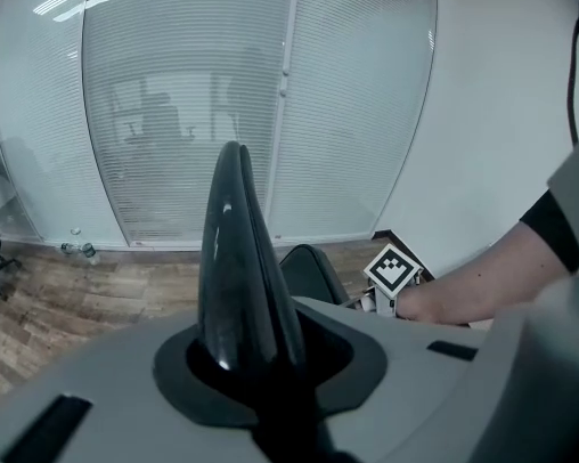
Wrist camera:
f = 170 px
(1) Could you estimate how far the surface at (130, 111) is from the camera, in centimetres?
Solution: Approximately 54.9 cm.
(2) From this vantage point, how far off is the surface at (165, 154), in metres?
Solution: Depth: 0.775 m.
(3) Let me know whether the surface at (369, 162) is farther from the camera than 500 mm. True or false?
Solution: true
